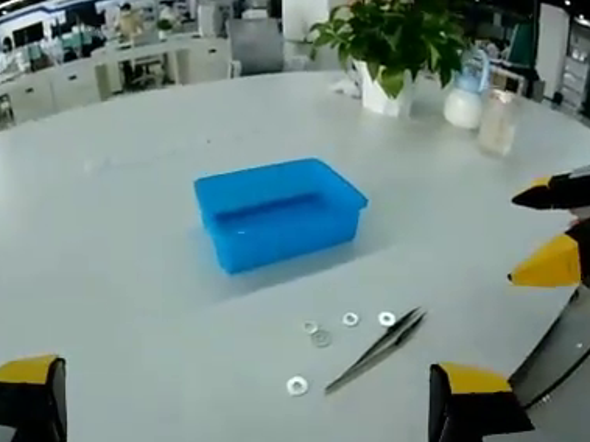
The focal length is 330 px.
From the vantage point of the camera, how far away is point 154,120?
0.717 meters

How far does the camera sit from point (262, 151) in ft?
1.864

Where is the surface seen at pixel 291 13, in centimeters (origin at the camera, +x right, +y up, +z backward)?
(3.0, 220.5, -301.8)

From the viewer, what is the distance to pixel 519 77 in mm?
1498

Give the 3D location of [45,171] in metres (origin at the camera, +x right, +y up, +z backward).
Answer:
(-0.481, 0.092, -0.502)

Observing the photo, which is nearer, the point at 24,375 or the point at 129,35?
the point at 24,375

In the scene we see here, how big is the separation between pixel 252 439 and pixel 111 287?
0.211 metres

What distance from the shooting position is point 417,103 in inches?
35.55

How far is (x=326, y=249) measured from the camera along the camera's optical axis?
0.364m

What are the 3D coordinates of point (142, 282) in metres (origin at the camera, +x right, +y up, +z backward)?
(-0.155, -0.065, -0.310)

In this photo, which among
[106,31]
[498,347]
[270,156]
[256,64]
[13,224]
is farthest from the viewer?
[106,31]

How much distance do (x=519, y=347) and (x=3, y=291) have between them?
558 mm

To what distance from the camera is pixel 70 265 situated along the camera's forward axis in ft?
1.035

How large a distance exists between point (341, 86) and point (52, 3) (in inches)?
206.27

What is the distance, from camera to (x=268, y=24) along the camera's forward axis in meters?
2.358

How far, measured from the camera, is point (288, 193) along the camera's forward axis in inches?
16.60

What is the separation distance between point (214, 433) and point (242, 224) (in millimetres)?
244

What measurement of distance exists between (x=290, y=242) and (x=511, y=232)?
12.80 inches

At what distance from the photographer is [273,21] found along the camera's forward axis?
7.764 ft

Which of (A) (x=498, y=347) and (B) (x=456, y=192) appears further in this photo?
(B) (x=456, y=192)

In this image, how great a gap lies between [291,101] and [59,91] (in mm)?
2064

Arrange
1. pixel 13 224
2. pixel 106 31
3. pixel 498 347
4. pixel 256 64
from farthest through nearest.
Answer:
pixel 106 31 > pixel 256 64 > pixel 13 224 > pixel 498 347

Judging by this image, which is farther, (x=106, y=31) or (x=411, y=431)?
(x=106, y=31)
